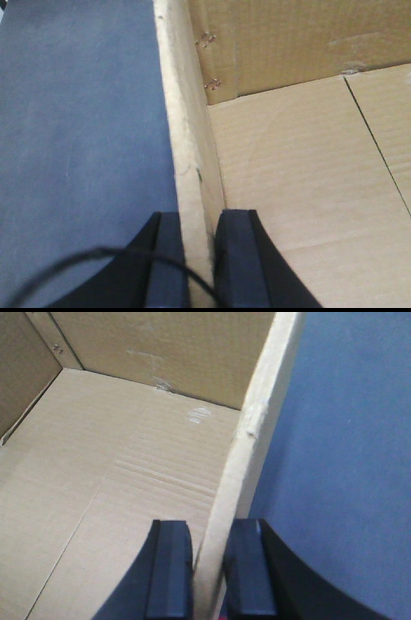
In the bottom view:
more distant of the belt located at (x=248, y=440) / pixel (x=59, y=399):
Pixel (x=59, y=399).
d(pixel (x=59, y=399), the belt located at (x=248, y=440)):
34.8 cm.
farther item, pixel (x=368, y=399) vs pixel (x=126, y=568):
Pixel (x=368, y=399).
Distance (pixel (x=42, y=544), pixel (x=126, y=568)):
8.9 cm.
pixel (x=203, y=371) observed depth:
32.1 cm.
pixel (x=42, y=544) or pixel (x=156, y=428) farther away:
Pixel (x=156, y=428).
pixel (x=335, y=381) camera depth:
58.4 cm.
